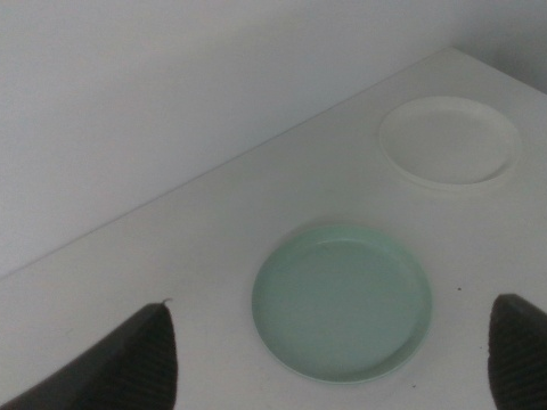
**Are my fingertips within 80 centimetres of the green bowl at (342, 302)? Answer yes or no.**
Yes.

